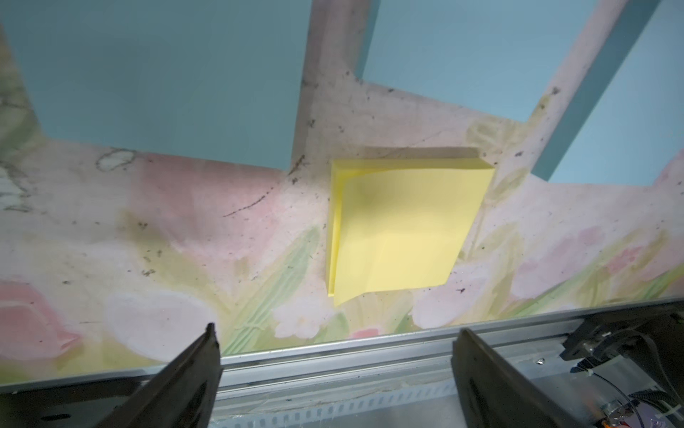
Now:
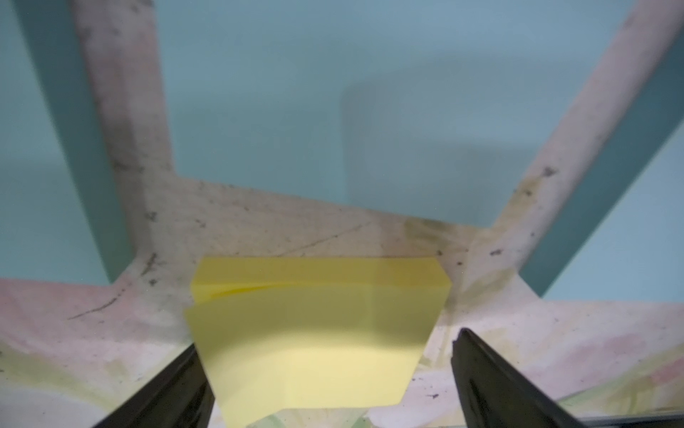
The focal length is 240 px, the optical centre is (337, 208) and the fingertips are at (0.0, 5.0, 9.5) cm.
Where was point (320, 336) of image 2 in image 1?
[406, 217]
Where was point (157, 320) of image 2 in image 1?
[286, 217]
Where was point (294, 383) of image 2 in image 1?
[377, 267]
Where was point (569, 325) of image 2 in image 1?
[557, 218]
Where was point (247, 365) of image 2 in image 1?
[355, 245]
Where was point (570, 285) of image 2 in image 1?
[564, 169]
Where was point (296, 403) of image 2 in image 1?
[373, 286]
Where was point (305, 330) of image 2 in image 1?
[399, 210]
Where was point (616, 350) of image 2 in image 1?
[586, 242]
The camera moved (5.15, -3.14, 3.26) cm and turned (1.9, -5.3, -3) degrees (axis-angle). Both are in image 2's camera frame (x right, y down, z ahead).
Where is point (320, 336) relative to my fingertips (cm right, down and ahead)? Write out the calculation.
Match in image 1: (406, 217)
Lens distortion: small
Corrected for the turn = (406, 217) rotated by (-1.9, 5.3, 3) degrees = (430, 230)
Disparity in x = 430 − 320 = 110 px
Pixels from centre = 430 − 337 = 93 px
Depth = (focal length × move right − pixels from centre × move ahead) / disparity = (240 × 5.15 − 93 × 3.26) / 110 = (1236 − 303.18) / 110 = 932.82 / 110 = 8.5 cm
Right of the camera ≈ -0.6 cm
Down from the camera ≈ 4.3 cm
Offset = (right, down, depth) − fingertips = (-0.6, 4.3, 8.5) − (0.0, 5.0, 9.5) = (-0.6, -0.7, -1.0) cm
Would the fingertips close on that exact spot? maybe
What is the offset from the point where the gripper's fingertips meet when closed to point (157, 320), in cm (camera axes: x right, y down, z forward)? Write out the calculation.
Match in image 1: (286, 217)
Lens distortion: small
Corrected for the turn = (286, 217) rotated by (-1.9, 5.3, 3) degrees = (308, 223)
Disparity in x = 308 − 157 = 151 px
Pixels from centre = 308 − 337 = -29 px
Depth = (focal length × move right − pixels from centre × move ahead) / disparity = (240 × 5.15 − (-29) × 3.26) / 151 = (1236 − (-94.54)) / 151 = 1330.54 / 151 = 8.8 cm
Right of the camera ≈ -6.6 cm
Down from the camera ≈ 3.8 cm
Offset = (right, down, depth) − fingertips = (-6.6, 3.8, 8.8) − (0.0, 5.0, 9.5) = (-6.6, -1.2, -0.7) cm
Would the fingertips close on that exact spot? no
